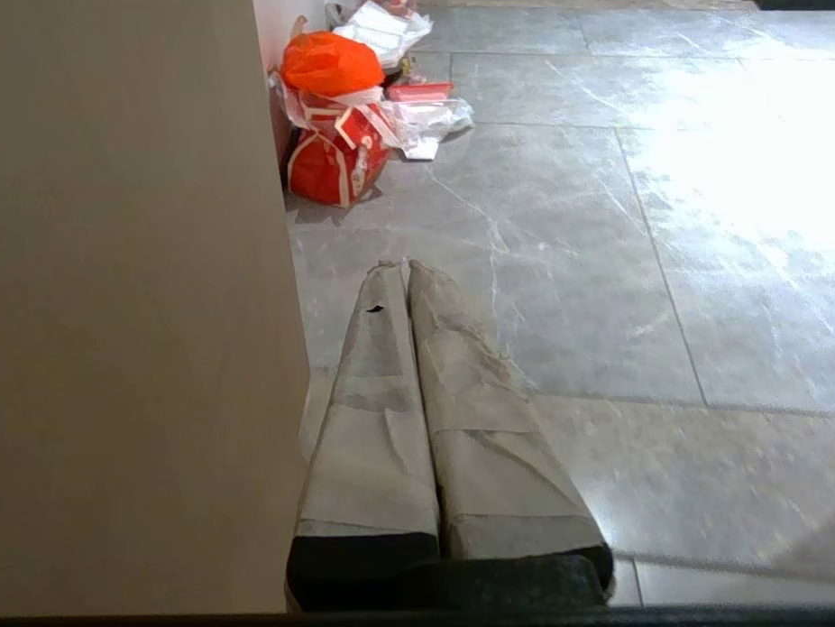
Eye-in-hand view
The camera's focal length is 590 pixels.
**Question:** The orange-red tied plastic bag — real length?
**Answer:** 0.195 m

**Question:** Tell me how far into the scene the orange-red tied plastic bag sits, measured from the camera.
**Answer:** 1.066 m

